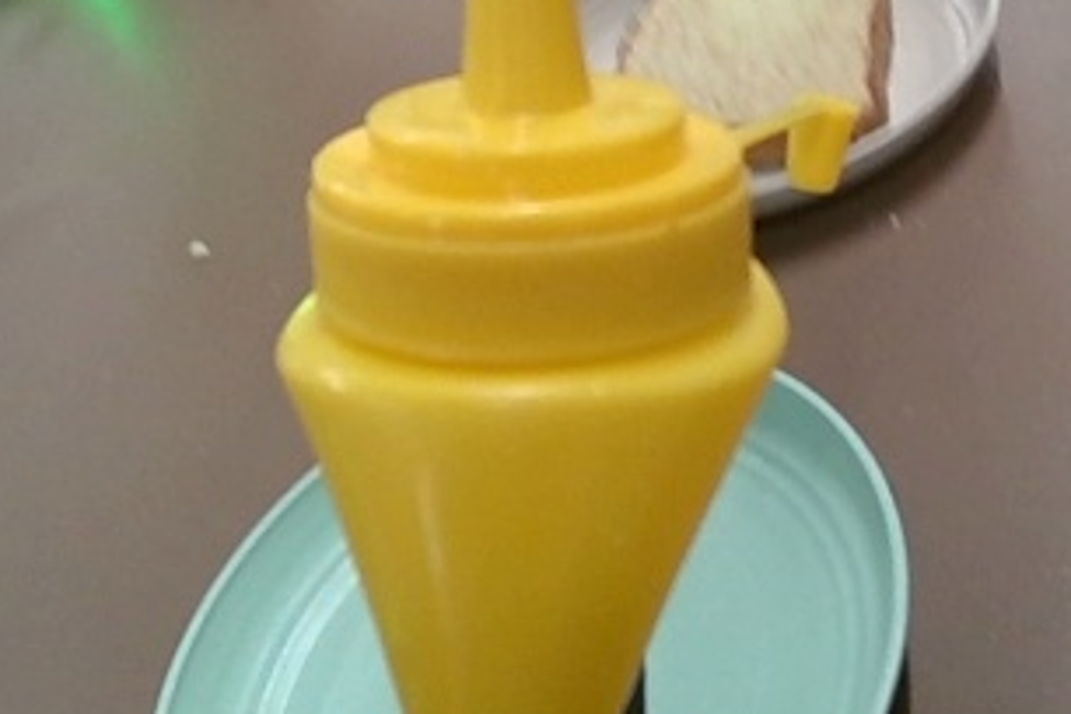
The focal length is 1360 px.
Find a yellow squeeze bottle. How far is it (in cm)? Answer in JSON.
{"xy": [530, 355], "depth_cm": 10.2}
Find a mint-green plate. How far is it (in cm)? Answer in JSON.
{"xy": [778, 638], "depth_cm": 33.2}
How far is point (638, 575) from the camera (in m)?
0.11
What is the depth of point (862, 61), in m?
0.50
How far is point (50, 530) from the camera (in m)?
0.47
